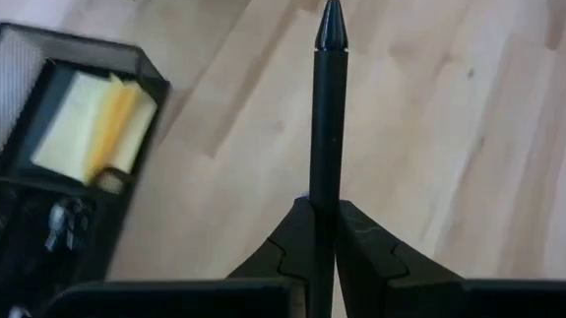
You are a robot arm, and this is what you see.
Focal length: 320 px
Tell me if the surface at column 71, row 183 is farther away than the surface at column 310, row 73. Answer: no
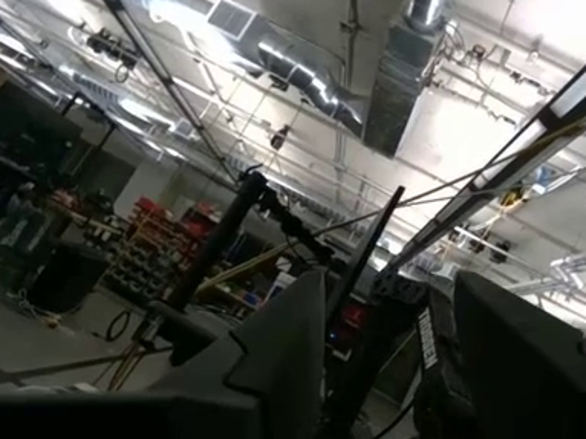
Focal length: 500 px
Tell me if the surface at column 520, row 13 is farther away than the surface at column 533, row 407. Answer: yes
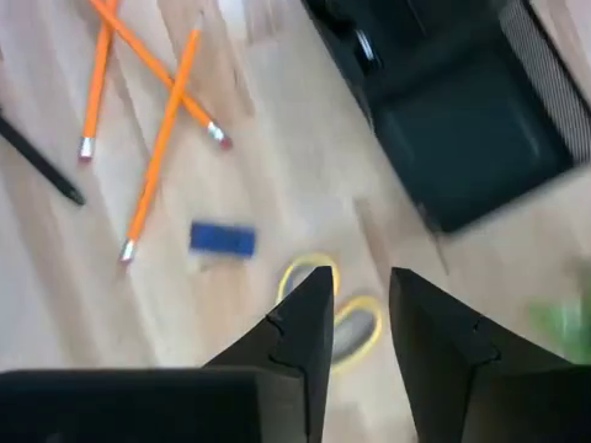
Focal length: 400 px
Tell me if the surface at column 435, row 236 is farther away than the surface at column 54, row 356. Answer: no
